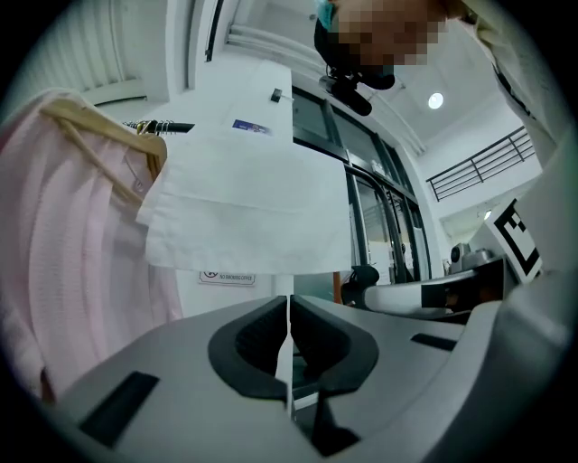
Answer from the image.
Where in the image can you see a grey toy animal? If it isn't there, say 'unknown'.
unknown
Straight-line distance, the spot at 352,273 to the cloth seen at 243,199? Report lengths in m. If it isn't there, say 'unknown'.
1.065 m.
